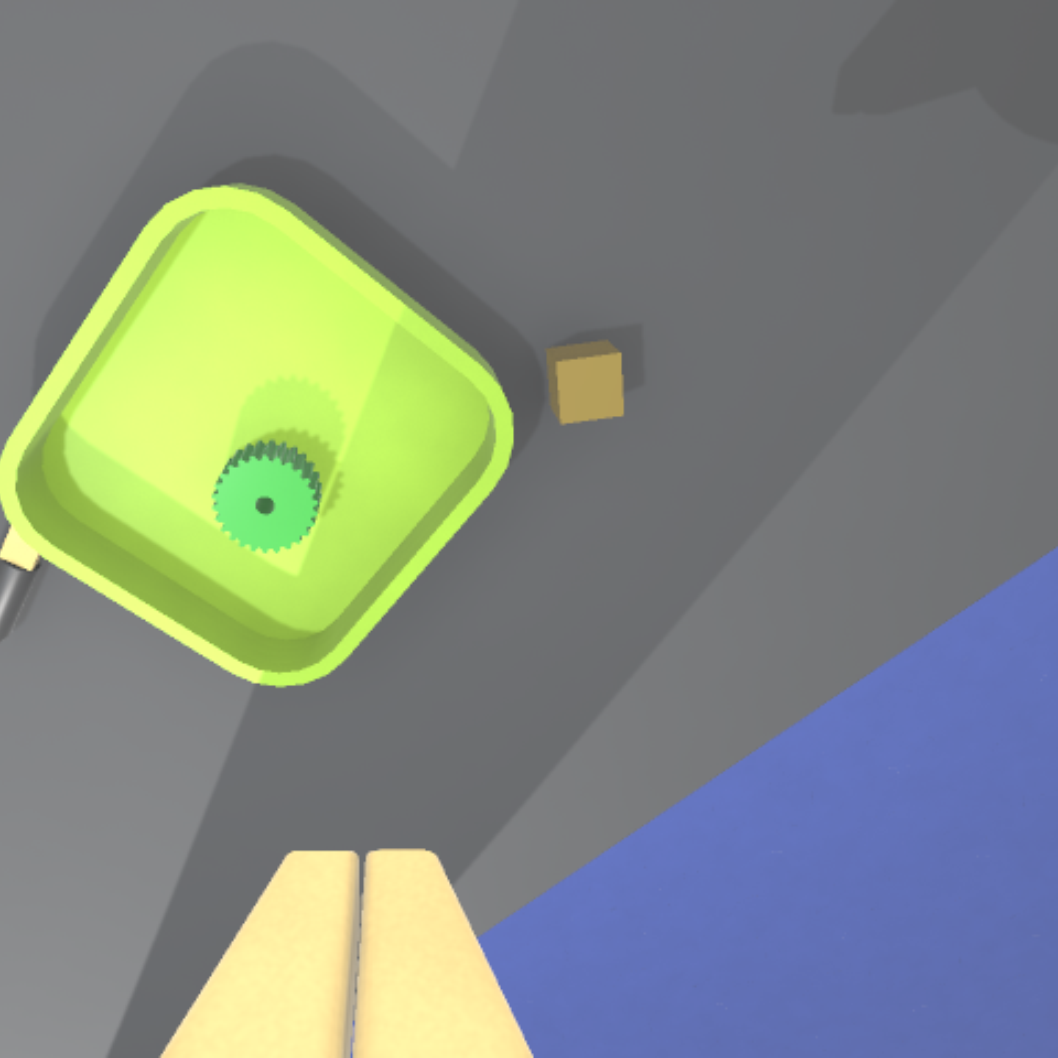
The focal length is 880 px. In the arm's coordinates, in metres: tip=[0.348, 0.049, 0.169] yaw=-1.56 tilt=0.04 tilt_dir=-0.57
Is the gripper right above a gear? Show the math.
Gear: pixel (272, 479)
Where the gripper would land: (386, 354)
Error right in the image ≈ -0.041 m
Error up in the image ≈ -0.041 m
Image right, in the arm's axes = (cos(yaw), sin(yaw)) = (cos(-1.56), sin(-1.56)) = (0.011, -1.000)
Image up, in the arm's axes = (-sin(yaw), cos(yaw)) = (1.000, 0.011)
Move = error right · image right + error up · image up = -0.041 · (0.011, -1.000) + (-0.041) · (1.000, 0.011) = (-0.041, 0.041) m
Goal = tip + move = (0.348, 0.049) + (-0.041, 0.041) = (0.307, 0.090) m
Length of the move = √((-0.041)² + 0.041²) = 0.058 m
Lined up (within 0.02 m)? 0.058 ≥ 0.02, so no
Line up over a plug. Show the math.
Plug: pixel (5, 591)
Where the gripper would land: (386, 354)
Error right in the image ≈ -0.145 m
Error up in the image ≈ -0.089 m
Image right, in the arm's axes = (cos(yaw), sin(yaw)) = (cos(-1.56), sin(-1.56)) = (0.011, -1.000)
Image up, in the arm's axes = (-sin(yaw), cos(yaw)) = (1.000, 0.011)
Move = error right · image right + error up · image up = -0.145 · (0.011, -1.000) + (-0.089) · (1.000, 0.011) = (-0.091, 0.144) m
Goal = tip + move = (0.348, 0.049) + (-0.091, 0.144) = (0.257, 0.193) m
Length of the move = √((-0.091)² + 0.144²) = 0.170 m
Already lined up (within 0.02 m)? 0.170 ≥ 0.02, so no
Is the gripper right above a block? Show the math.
Block: pixel (585, 382)
Where the gripper would land: (386, 354)
Error right in the image ≈ 0.069 m
Error up in the image ≈ -0.005 m
Image right, in the arm's axes = (cos(yaw), sin(yaw)) = (cos(-1.56), sin(-1.56)) = (0.011, -1.000)
Image up, in the arm's axes = (-sin(yaw), cos(yaw)) = (1.000, 0.011)
Move = error right · image right + error up · image up = 0.069 · (0.011, -1.000) + (-0.005) · (1.000, 0.011) = (-0.004, -0.069) m
Goal = tip + move = (0.348, 0.049) + (-0.004, -0.069) = (0.344, -0.020) m
Length of the move = √((-0.004)² + (-0.069)²) = 0.069 m
Lined up (within 0.02 m)? 0.069 ≥ 0.02, so no
